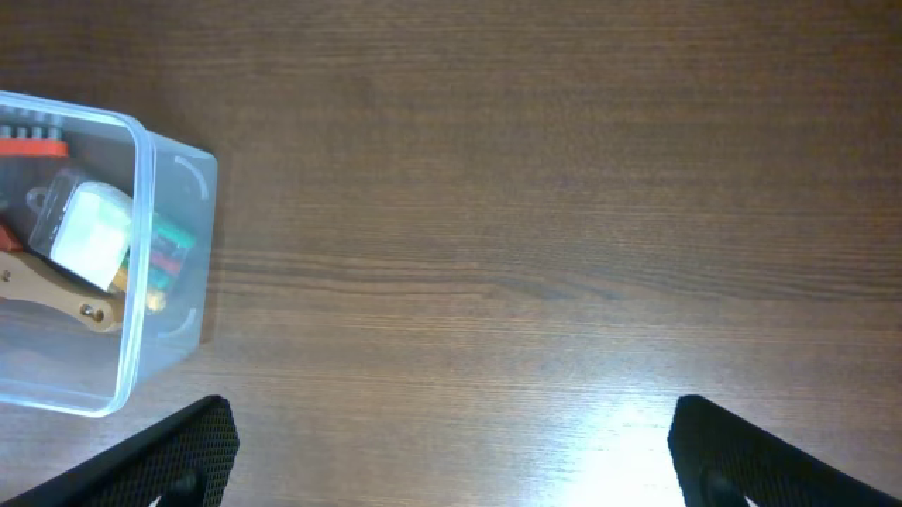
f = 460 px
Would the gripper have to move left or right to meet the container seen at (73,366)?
Left

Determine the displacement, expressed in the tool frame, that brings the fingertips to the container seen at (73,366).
Left 12.4 inches; down 6.9 inches; forward 9.2 inches

